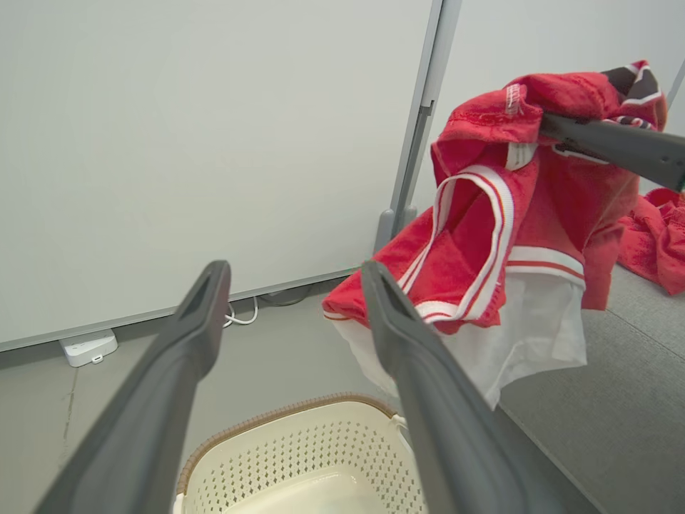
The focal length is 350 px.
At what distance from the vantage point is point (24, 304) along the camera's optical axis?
0.55m

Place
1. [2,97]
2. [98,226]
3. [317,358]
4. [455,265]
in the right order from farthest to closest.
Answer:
[317,358] → [98,226] → [2,97] → [455,265]

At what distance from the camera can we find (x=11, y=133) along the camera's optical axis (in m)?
0.43

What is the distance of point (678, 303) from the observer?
0.43m

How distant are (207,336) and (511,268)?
0.20 metres

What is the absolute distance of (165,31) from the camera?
0.47 m

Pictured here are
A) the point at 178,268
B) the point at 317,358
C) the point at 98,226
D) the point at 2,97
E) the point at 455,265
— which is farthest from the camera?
the point at 317,358

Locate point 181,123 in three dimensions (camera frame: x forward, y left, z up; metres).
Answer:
(0.546, 0.267, 0.221)

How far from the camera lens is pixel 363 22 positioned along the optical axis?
0.62m

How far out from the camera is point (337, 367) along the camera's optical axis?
29.22 inches

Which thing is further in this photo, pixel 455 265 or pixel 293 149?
pixel 293 149

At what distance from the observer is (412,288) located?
22.1cm

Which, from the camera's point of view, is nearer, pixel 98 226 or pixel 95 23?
pixel 95 23

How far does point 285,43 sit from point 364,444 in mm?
652

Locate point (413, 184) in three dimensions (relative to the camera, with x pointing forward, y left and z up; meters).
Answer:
(0.891, -0.175, 0.182)

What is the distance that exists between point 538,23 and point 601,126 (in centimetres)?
87.2

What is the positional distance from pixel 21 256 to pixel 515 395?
2.643 ft

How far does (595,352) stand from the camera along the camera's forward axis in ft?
1.44

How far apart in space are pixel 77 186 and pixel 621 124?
2.141 ft

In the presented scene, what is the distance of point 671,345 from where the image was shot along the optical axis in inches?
15.65

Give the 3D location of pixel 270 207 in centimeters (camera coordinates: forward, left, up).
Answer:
(71.2, 15.0, 10.3)

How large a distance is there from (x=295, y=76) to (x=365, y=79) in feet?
0.50

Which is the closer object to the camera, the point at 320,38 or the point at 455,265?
the point at 455,265
